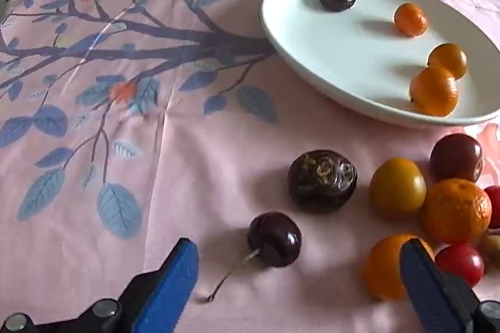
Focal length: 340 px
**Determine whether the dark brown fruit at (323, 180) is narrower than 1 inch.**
no

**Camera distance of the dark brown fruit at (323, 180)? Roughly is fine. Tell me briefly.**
The dark brown fruit at (323, 180) lies at roughly 8 inches from the camera.

